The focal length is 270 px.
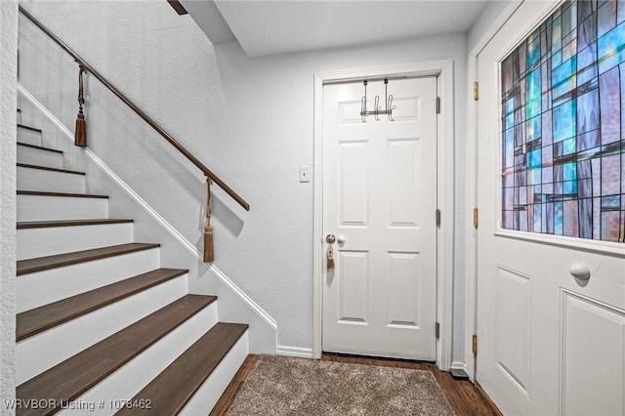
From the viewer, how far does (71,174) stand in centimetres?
209

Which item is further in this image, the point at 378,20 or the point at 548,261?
the point at 378,20

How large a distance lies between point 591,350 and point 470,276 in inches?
31.4

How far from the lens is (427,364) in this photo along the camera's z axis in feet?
6.00

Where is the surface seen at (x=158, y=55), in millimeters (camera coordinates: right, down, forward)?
(-1234, -1226, 2146)

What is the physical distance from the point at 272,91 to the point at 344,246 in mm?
1258

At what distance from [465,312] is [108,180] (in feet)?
9.32

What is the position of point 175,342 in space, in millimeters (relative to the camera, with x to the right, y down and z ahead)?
(-753, 737, 1469)

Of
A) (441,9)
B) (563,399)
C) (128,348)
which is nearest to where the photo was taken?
(563,399)

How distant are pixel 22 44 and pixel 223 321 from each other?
9.69 feet

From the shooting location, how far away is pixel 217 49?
204cm

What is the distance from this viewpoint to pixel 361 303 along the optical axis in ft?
6.28

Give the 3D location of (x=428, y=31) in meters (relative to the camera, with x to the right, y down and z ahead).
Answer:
(0.75, -1.14, 1.73)

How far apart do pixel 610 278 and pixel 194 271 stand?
2194 millimetres

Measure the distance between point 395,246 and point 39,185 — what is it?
2521 millimetres

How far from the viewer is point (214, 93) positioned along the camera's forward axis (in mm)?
2057

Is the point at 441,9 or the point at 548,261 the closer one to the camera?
the point at 548,261

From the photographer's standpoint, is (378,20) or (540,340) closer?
(540,340)

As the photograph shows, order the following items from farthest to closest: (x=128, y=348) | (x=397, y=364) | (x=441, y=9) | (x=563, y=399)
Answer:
(x=397, y=364), (x=441, y=9), (x=128, y=348), (x=563, y=399)

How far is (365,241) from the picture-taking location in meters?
1.91

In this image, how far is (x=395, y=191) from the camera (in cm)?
187

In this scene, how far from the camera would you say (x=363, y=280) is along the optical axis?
75.3 inches

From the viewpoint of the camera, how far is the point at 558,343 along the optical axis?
1039mm
